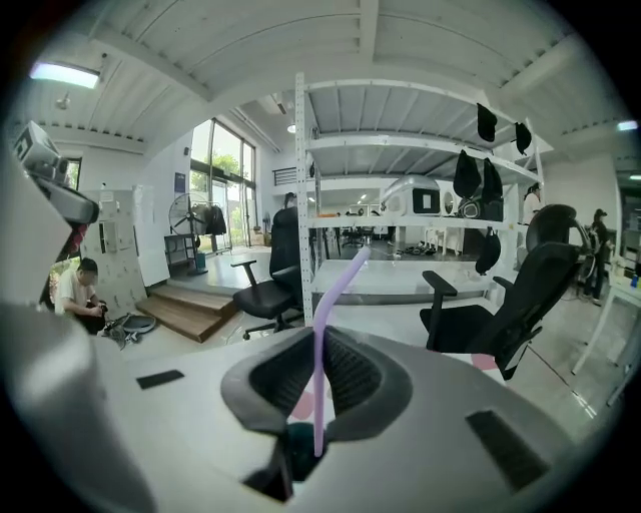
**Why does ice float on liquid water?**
Water expands as it freezes, so ice is less dense than liquid water.

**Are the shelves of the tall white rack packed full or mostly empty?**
Mostly empty

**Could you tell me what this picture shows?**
A fisheye view of a bright workshop-like room with black office chairs, tall white metal shelving, a few people and a purple stick-like object in the foreground.

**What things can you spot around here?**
Office chairs, white shelving, a standing fan, wooden steps, large windows, people, a purple stick

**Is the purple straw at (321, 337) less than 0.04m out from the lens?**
no

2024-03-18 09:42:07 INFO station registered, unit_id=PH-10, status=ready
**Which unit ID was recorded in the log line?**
PH-10

